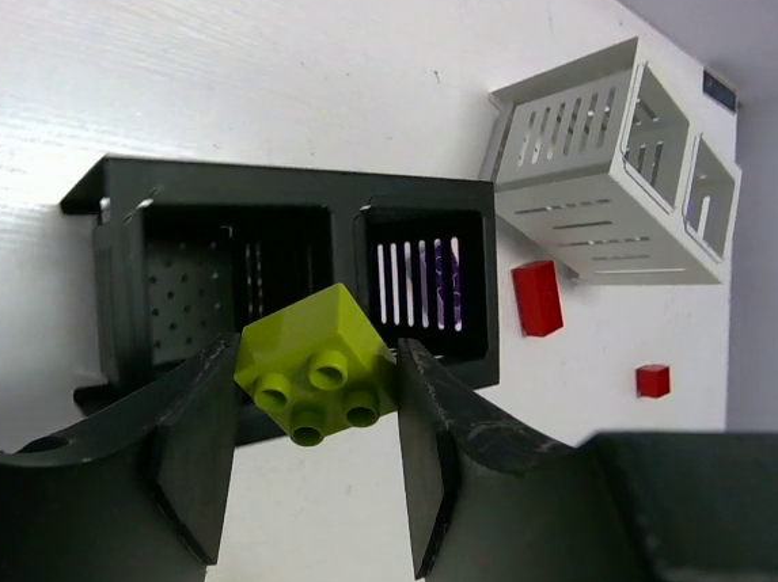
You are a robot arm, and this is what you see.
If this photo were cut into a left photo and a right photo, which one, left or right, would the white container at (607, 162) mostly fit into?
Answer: right
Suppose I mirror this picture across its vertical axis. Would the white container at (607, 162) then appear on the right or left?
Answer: left
